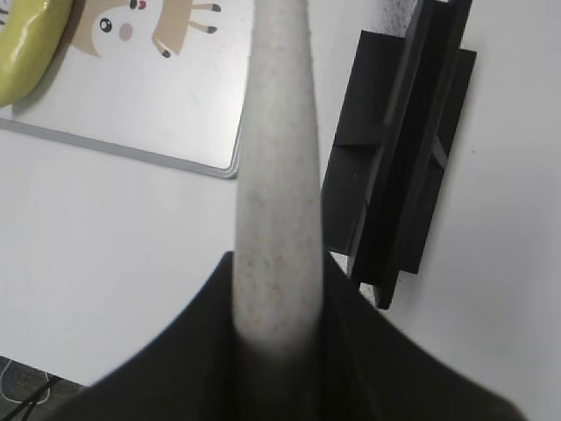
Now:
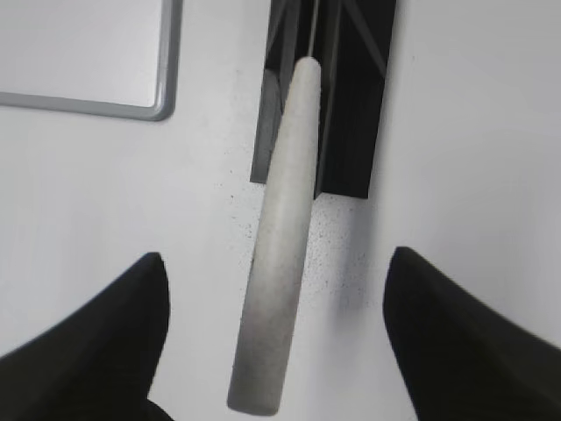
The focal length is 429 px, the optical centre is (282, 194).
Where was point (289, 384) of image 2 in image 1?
out of view
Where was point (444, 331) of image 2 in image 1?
on the gripper
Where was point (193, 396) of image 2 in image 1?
out of view
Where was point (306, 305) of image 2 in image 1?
hidden
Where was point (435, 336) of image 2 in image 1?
on the gripper
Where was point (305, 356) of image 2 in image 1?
hidden
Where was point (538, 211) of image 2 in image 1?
out of view
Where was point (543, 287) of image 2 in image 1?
out of view
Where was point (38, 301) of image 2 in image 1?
[104, 331]
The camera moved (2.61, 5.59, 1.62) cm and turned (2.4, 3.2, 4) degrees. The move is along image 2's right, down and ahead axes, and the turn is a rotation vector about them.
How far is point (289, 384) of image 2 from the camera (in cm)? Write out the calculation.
Same point in image 1: out of view, so can't triangulate
Depth: about 29.9 cm
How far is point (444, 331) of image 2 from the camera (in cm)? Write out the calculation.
Same point in image 1: it moves with the camera, so can't triangulate
Depth: about 8.5 cm
